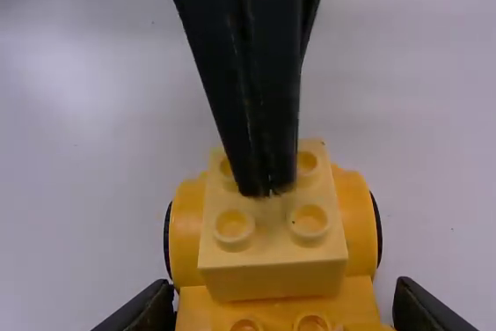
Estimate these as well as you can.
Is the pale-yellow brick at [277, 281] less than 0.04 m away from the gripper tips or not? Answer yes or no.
yes

